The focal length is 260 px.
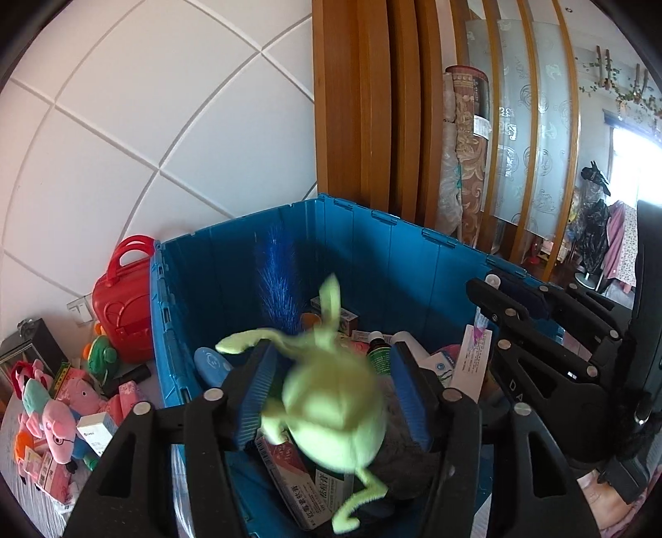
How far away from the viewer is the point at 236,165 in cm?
59.7

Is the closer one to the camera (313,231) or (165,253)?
(165,253)

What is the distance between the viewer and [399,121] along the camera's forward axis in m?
0.652

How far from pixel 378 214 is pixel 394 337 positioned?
225mm

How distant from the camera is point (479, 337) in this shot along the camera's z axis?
29.2cm

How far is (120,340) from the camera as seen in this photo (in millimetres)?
435

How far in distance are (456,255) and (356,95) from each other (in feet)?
1.758

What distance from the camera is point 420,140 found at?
752 mm

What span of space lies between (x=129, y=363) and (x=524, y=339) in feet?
2.435

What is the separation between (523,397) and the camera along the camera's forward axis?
75mm

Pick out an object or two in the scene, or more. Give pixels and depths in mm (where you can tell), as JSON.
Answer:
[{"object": "blue crate", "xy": [372, 219], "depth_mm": 465}, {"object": "rolled carpet", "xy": [468, 157], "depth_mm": 865}, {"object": "blue feathery brush", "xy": [277, 281], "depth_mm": 284}, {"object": "light green plush monster", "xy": [335, 414]}, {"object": "red toy case", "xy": [124, 298], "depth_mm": 417}, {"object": "green bottle", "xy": [379, 352], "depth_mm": 378}]

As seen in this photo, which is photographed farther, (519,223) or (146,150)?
(519,223)

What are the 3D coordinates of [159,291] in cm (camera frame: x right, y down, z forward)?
(-20.6, 1.4, 25.9)

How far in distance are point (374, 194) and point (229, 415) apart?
730 millimetres

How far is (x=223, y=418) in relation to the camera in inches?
2.72

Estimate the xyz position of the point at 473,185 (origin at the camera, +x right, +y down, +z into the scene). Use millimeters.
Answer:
(615, -406, 917)

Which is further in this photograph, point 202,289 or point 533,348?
point 202,289

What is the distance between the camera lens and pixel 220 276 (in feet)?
1.668
